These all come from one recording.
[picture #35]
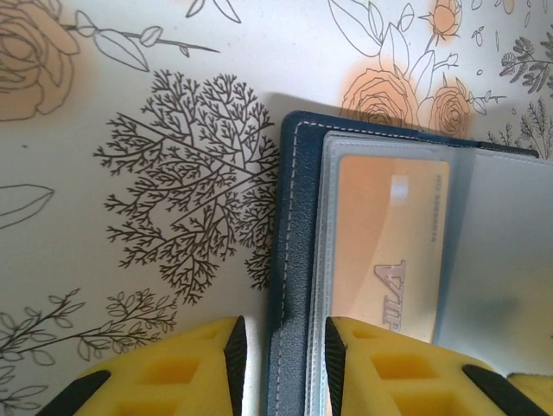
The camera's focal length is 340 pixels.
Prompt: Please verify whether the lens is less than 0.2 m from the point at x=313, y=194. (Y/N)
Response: Y

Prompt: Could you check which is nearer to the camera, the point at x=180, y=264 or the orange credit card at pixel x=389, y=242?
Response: point at x=180, y=264

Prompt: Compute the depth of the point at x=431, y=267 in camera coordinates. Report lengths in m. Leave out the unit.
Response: 0.125

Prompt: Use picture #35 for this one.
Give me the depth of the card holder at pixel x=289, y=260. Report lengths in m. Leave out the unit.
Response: 0.097

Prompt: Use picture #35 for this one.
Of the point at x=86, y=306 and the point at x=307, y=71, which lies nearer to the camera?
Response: point at x=86, y=306

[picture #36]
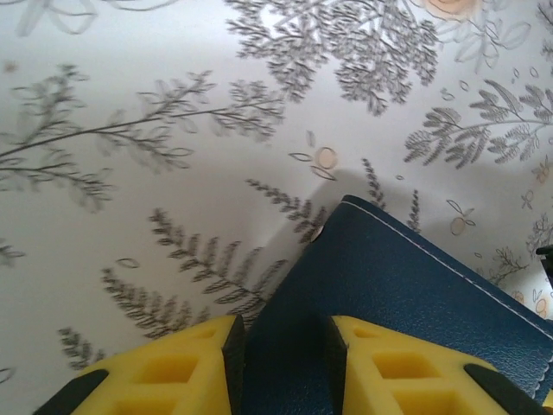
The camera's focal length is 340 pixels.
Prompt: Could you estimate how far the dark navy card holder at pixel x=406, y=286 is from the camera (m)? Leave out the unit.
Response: 0.108

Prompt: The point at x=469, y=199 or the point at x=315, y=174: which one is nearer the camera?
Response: point at x=315, y=174

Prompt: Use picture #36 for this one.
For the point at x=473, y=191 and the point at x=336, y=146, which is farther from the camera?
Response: point at x=473, y=191

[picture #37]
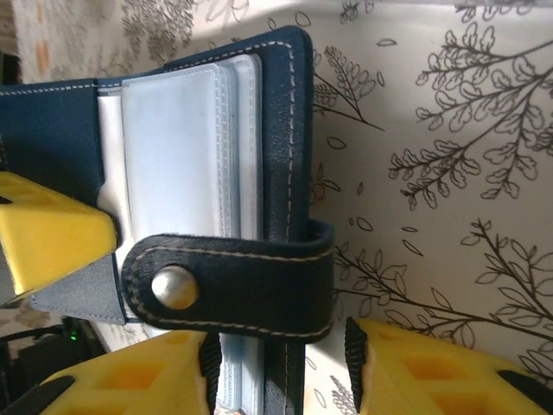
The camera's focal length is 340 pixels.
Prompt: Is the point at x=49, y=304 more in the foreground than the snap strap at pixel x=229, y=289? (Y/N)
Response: N

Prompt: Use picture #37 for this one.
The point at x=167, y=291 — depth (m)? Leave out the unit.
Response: 0.063

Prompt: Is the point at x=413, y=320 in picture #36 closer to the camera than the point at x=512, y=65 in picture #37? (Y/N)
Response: N

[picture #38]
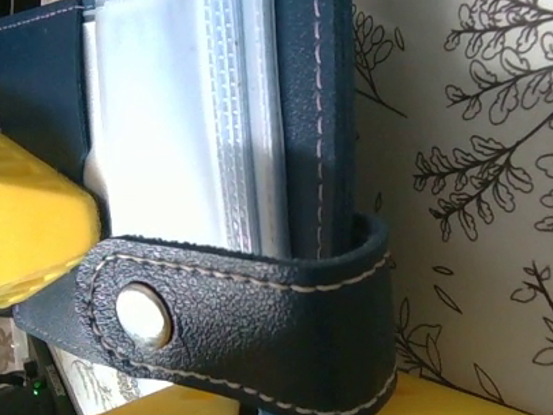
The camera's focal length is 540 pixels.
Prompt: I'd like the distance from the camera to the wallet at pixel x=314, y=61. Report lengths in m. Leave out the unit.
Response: 0.069

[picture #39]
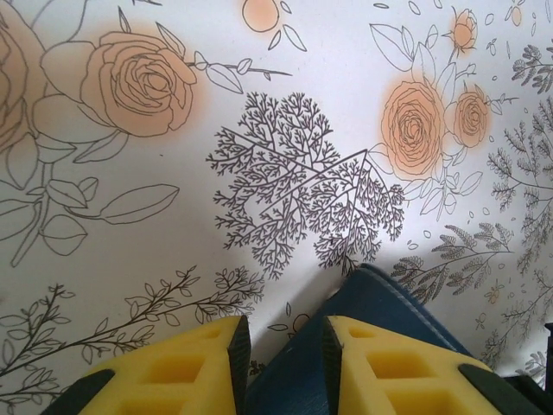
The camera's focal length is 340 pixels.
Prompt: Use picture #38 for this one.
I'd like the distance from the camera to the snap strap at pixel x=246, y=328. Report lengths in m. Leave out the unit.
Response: 0.061

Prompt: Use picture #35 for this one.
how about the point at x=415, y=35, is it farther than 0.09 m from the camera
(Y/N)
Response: Y

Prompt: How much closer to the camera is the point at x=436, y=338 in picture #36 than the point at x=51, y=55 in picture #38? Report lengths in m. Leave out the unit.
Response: 0.031

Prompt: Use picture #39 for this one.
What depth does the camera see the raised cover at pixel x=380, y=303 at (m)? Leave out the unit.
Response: 0.113

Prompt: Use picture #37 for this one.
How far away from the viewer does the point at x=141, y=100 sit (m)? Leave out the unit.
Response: 0.103

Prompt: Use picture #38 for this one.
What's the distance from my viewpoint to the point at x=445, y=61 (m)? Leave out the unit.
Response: 0.076

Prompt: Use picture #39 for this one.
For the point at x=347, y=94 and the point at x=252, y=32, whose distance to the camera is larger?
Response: point at x=347, y=94

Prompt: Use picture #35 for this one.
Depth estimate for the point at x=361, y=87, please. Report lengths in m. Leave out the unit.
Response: 0.112

